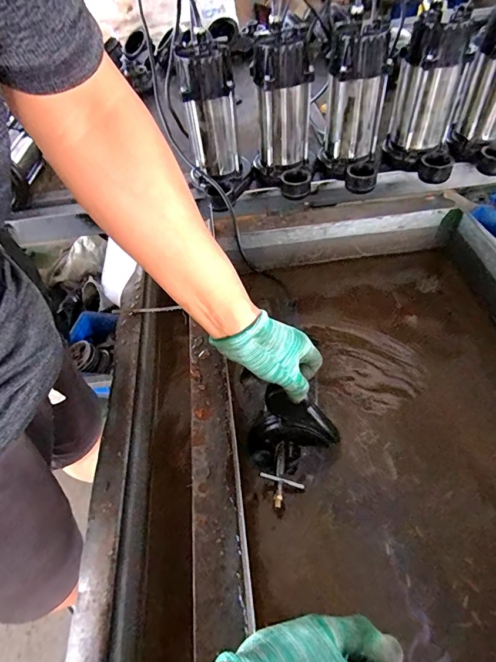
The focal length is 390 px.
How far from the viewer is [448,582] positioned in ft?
1.568

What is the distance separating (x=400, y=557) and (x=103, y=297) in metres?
1.289

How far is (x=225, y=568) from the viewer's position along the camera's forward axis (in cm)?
34.6

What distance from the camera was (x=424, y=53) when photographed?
61.9 cm

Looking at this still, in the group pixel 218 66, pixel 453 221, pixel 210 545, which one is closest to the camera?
pixel 210 545

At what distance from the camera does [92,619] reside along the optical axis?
332 millimetres

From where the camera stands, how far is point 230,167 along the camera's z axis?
2.400 feet

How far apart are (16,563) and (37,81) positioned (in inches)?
21.06

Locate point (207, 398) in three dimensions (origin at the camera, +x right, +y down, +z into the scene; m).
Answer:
(-0.049, 0.080, 0.463)

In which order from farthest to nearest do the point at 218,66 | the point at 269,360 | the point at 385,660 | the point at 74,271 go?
the point at 74,271
the point at 218,66
the point at 269,360
the point at 385,660

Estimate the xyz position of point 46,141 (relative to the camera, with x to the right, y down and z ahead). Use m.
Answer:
(-0.170, -0.159, 0.326)

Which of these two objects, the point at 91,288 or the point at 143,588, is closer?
the point at 143,588

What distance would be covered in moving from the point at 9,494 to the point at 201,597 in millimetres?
253

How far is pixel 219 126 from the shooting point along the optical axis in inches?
26.57

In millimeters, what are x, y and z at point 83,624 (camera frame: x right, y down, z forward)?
(-142, 252, 334)

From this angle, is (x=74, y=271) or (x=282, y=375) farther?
(x=74, y=271)

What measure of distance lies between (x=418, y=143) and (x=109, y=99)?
613 millimetres

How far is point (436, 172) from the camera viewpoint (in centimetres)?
70.1

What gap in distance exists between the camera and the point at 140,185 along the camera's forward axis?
349 millimetres

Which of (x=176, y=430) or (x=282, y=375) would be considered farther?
(x=176, y=430)

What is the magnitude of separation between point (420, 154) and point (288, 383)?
56.0cm

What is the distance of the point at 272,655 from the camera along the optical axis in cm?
24.9

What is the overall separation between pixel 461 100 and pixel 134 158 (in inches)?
26.73
